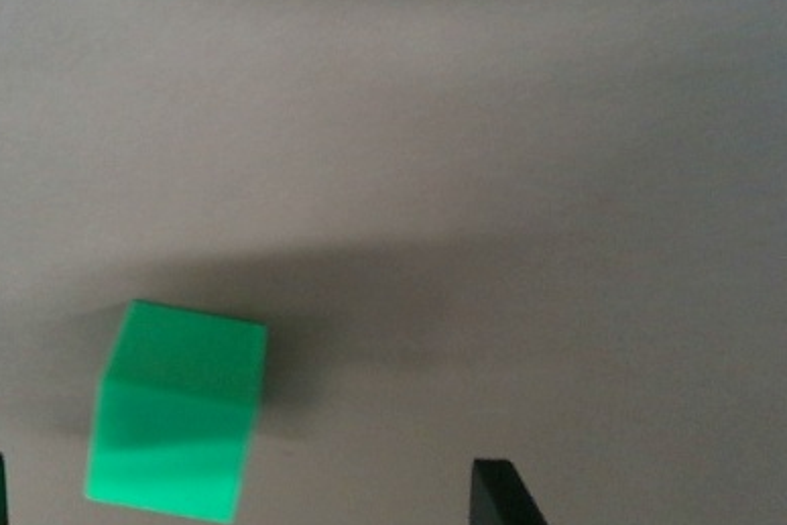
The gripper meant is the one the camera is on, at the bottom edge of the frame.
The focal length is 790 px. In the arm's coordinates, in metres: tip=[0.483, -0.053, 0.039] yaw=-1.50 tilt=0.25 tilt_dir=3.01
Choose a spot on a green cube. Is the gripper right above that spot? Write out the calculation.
Green cube: at (177, 412)
Going straight down, the gripper lands at: (243, 482)
Gap right in the image ~ -0.014 m
Gap up in the image ~ 0.017 m
Image right, in the arm's axes = (cos(yaw), sin(yaw)) = (cos(-1.50), sin(-1.50)) = (0.071, -0.997)
Image up, in the arm's axes = (-sin(yaw), cos(yaw)) = (0.997, 0.071)
Move = gap right * image right + gap up * image up = -0.014 * (0.071, -0.997) + 0.017 * (0.997, 0.071) = (0.016, 0.015) m
Target = tip + move = (0.483, -0.053) + (0.016, 0.015) = (0.499, -0.038) m
Length of the move = sqrt(0.016**2 + 0.015**2) = 0.022 m
Lined up (within 0.02 m)? 0.022 >= 0.02, so no
